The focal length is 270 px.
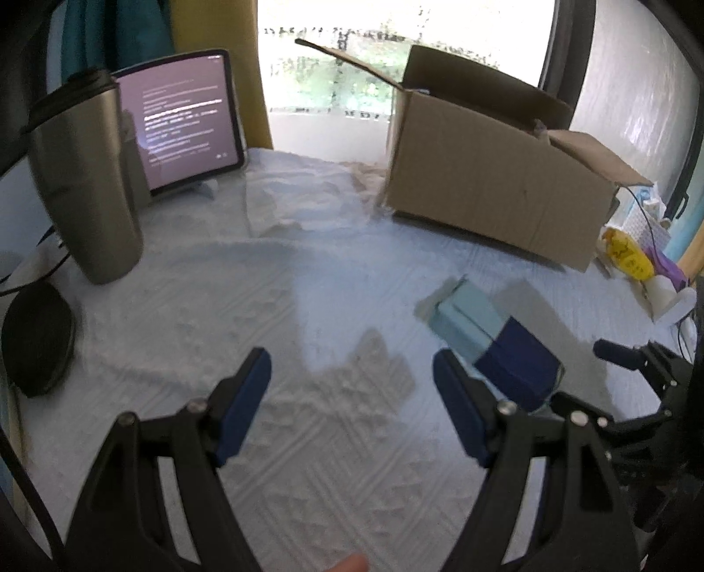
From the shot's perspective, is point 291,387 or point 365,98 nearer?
point 291,387

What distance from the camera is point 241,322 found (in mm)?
163

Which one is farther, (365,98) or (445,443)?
(365,98)

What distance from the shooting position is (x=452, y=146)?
194 millimetres

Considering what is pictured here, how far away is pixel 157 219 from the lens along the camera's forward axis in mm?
220

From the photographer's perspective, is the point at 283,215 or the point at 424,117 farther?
the point at 283,215

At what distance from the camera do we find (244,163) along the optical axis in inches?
10.90

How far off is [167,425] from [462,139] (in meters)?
0.260

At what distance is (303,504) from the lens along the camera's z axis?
9.7cm

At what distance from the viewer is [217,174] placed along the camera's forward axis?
10.28 inches

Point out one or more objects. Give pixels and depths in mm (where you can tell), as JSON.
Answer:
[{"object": "lit tablet", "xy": [185, 119], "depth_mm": 217}, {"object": "metal tumbler", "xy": [84, 176]}]

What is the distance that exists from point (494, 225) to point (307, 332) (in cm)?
19.4

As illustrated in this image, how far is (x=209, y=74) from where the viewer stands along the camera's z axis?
0.692 feet

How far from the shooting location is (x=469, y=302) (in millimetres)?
177

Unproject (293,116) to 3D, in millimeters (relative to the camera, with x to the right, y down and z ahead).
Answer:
(-369, -1113, 1507)

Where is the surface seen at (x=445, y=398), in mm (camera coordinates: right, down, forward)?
(39, 46, 98)

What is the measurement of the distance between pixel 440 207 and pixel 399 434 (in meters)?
0.186

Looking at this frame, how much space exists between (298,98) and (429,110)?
1.744 meters
